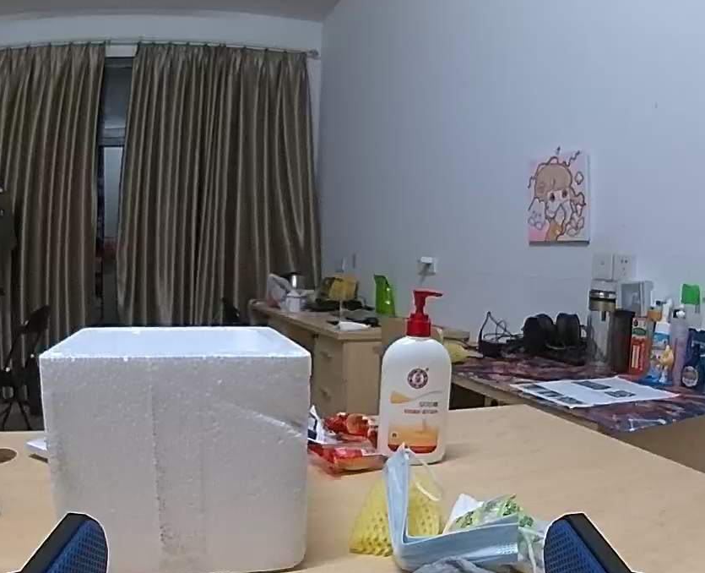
lens-to-spot at (x=674, y=231) distance (metres)	1.23
more remote of the spot at (x=390, y=135) and the spot at (x=273, y=222)	spot at (x=273, y=222)
nearest pick (the spot at (x=606, y=380), the spot at (x=339, y=142))	spot at (x=606, y=380)
line length the spot at (x=390, y=135) to the spot at (x=622, y=275) (metres)	1.81
lens-to-spot at (x=98, y=109) distance (metres)	3.46
the spot at (x=622, y=275) depth from viewpoint (metres)	1.40
line length the spot at (x=674, y=231) to the spot at (x=98, y=109) (metres)	3.75
